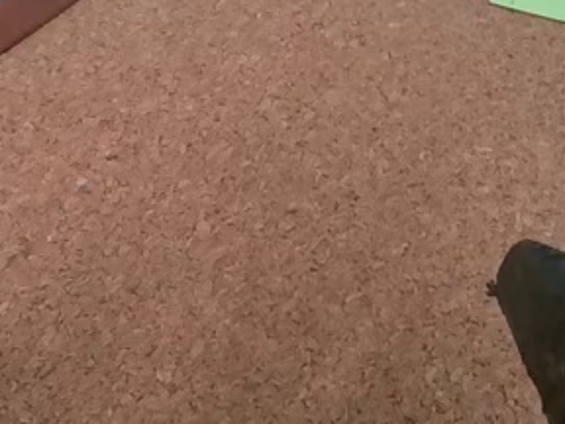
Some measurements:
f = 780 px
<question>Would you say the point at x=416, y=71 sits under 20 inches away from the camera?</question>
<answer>yep</answer>
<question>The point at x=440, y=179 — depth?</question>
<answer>Looks like 7 inches.</answer>
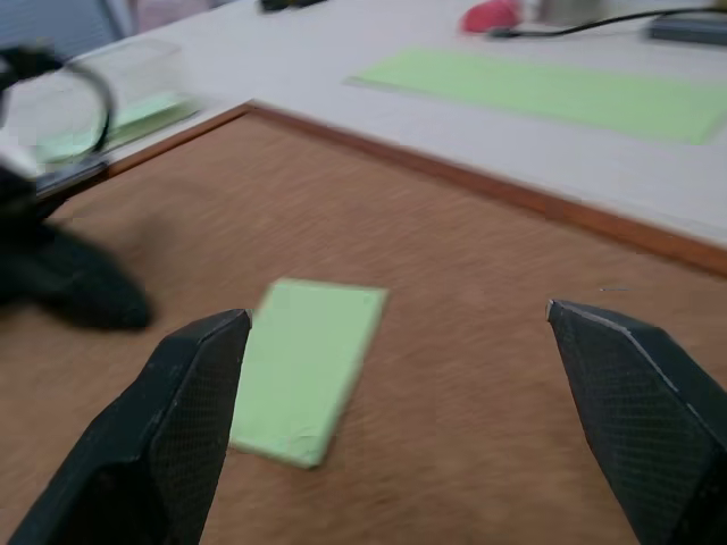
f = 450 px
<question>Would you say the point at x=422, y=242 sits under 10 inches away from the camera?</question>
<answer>yep</answer>
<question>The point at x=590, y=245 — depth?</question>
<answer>Looks like 7 inches.</answer>
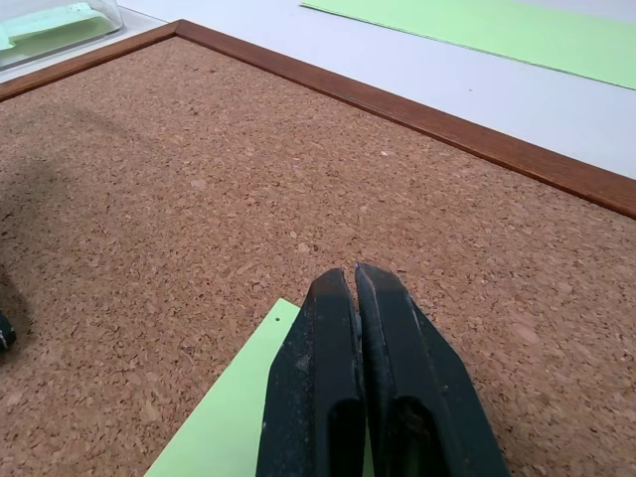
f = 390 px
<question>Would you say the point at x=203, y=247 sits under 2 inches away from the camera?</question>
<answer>nope</answer>
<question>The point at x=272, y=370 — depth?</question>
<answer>Looks like 3 inches.</answer>
